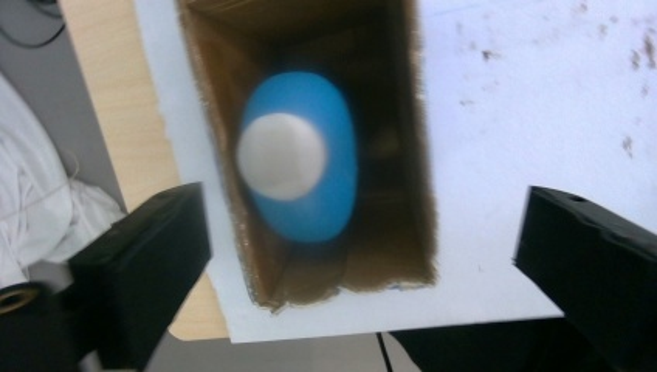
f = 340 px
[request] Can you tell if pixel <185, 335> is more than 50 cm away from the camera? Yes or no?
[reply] No
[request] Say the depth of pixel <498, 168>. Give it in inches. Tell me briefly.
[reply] Looking through the camera, pixel <498, 168> is about 12.0 in away.
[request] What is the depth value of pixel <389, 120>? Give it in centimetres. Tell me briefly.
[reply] The camera is separated from pixel <389, 120> by 29.6 cm.
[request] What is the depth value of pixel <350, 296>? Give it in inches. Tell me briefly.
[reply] From the lens, pixel <350, 296> is about 13.9 in away.
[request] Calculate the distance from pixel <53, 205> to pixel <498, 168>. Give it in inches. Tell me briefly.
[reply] Going straight from pixel <53, 205> to pixel <498, 168> covers 51.3 in.
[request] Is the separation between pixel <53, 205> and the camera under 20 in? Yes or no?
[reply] No
